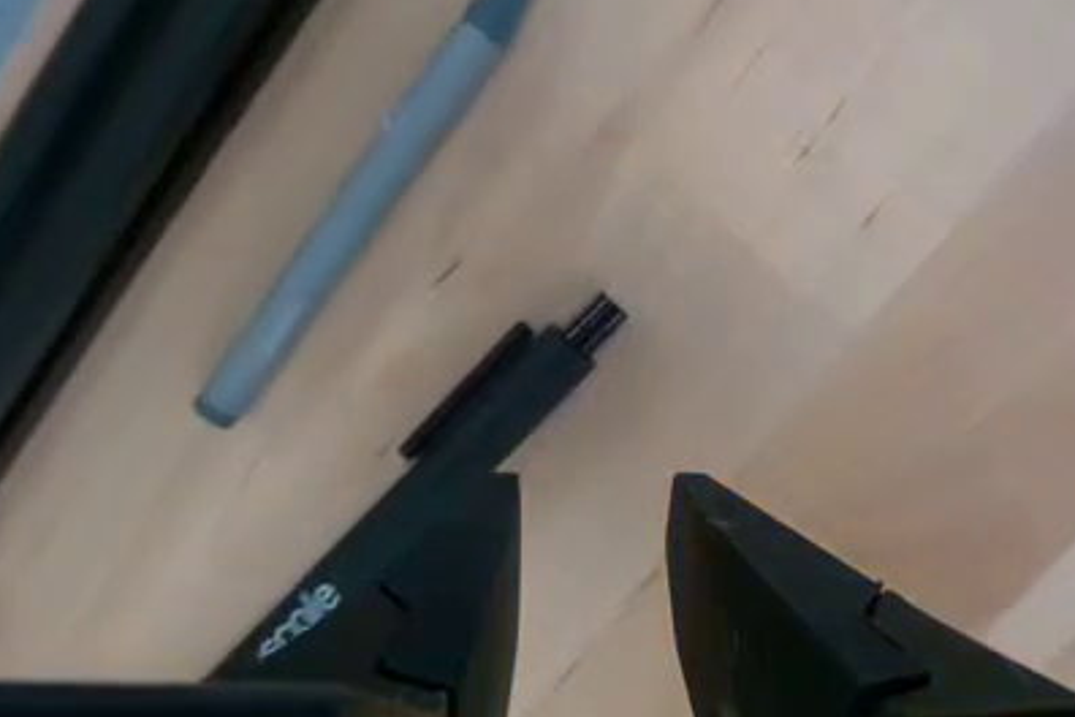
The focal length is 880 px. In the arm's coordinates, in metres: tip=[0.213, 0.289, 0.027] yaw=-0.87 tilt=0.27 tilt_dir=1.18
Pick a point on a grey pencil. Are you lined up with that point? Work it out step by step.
Grey pencil: pixel (367, 180)
Going straight down, the gripper lands at: (607, 461)
Error right in the image ≈ -0.037 m
Error up in the image ≈ 0.044 m
Image right, in the arm's axes = (cos(yaw), sin(yaw)) = (cos(-0.87), sin(-0.87)) = (0.645, -0.764)
Image up, in the arm's axes = (-sin(yaw), cos(yaw)) = (0.764, 0.645)
Move = error right * image right + error up * image up = -0.037 * (0.645, -0.764) + 0.044 * (0.764, 0.645) = (0.010, 0.057) m
Target = tip + move = (0.213, 0.289) + (0.010, 0.057) = (0.223, 0.346) m
Length of the move = sqrt(0.010^2 + 0.057^2) = 0.058 m
Lined up (within 0.02 m)? 0.058 >= 0.02, so no
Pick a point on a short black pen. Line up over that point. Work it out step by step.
Short black pen: pixel (511, 381)
Going straight down, the gripper lands at: (607, 461)
Error right in the image ≈ -0.015 m
Error up in the image ≈ 0.014 m
Image right, in the arm's axes = (cos(yaw), sin(yaw)) = (cos(-0.87), sin(-0.87)) = (0.645, -0.764)
Image up, in the arm's axes = (-sin(yaw), cos(yaw)) = (0.764, 0.645)
Move = error right * image right + error up * image up = -0.015 * (0.645, -0.764) + 0.014 * (0.764, 0.645) = (0.001, 0.020) m
Target = tip + move = (0.213, 0.289) + (0.001, 0.020) = (0.214, 0.309) m
Length of the move = sqrt(0.001^2 + 0.020^2) = 0.02002 m
Lined up before moving (within 0.02 m)? 0.02002 >= 0.02, so no
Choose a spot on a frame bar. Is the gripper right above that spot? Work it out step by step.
Frame bar: pixel (50, 278)
Going straight down, the gripper lands at: (607, 461)
Error right in the image ≈ -0.082 m
Error up in the image ≈ 0.030 m
Image right, in the arm's axes = (cos(yaw), sin(yaw)) = (cos(-0.87), sin(-0.87)) = (0.645, -0.764)
Image up, in the arm's axes = (-sin(yaw), cos(yaw)) = (0.764, 0.645)
Move = error right * image right + error up * image up = -0.082 * (0.645, -0.764) + 0.030 * (0.764, 0.645) = (-0.030, 0.082) m
Target = tip + move = (0.213, 0.289) + (-0.030, 0.082) = (0.183, 0.371) m
Length of the move = sqrt((-0.030)^2 + 0.082^2) = 0.087 m
Lined up (within 0.02 m)? 0.087 >= 0.02, so no
